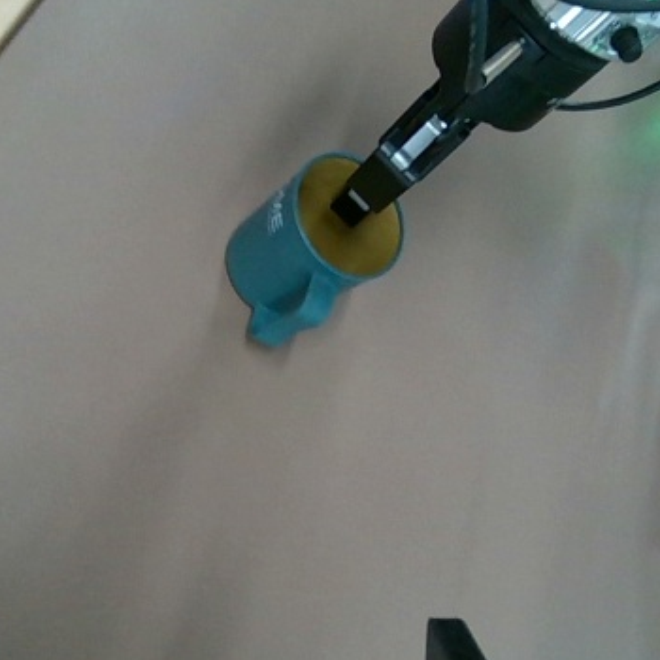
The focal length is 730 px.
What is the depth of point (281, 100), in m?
0.562
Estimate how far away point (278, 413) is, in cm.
49.1
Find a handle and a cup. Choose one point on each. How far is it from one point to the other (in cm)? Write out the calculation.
Handle: pixel (272, 327), depth ~ 46.7 cm
Cup: pixel (293, 257), depth ~ 43.2 cm
Offset across the image ~ 4.2 cm
Depth offset = 46.7 - 43.2 = 3.5 cm
Straight-line distance = sqrt(offset across the image**2 + depth offset**2) = sqrt(4.2**2 + 3.5**2) = 5.5 cm
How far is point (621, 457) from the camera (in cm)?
65.3
